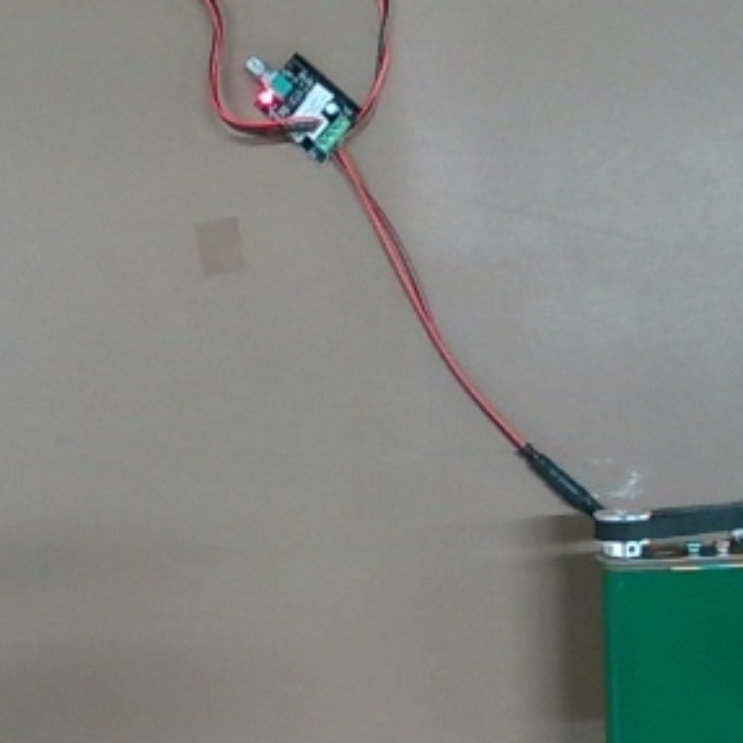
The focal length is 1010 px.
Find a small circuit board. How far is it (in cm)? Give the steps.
Pixel: (296, 89)
Edges: (253, 60), (343, 138)
Span in the image = sqrt((343 - 253)**2 + (138 - 60)**2) = 119 px
Real span ~ 6.5 cm
Depth = focal length * real span / span in the image = 1010 * 6.5 / 119 = 55.2 cm
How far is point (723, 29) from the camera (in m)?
0.522
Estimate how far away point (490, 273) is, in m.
0.544
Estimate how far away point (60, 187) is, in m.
0.556
